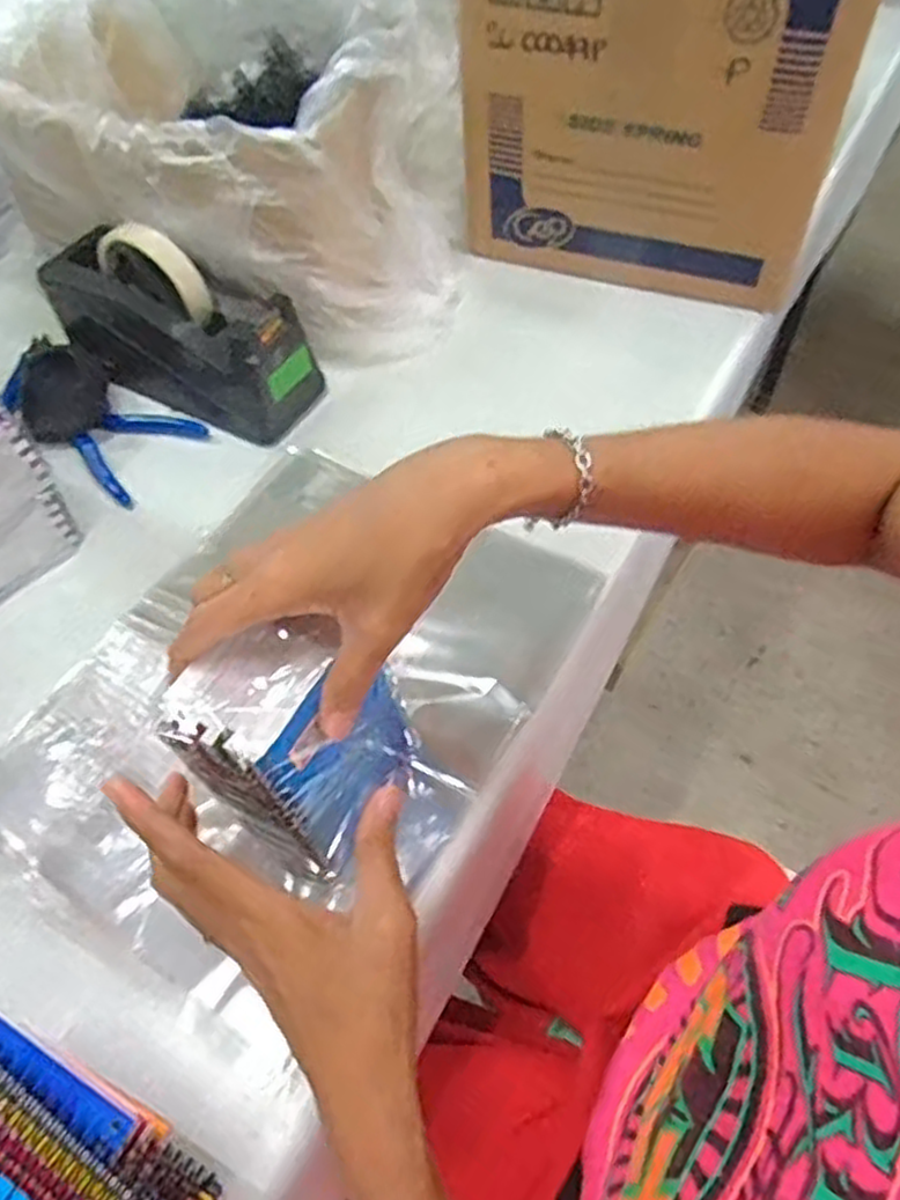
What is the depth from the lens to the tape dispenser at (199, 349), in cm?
62.9
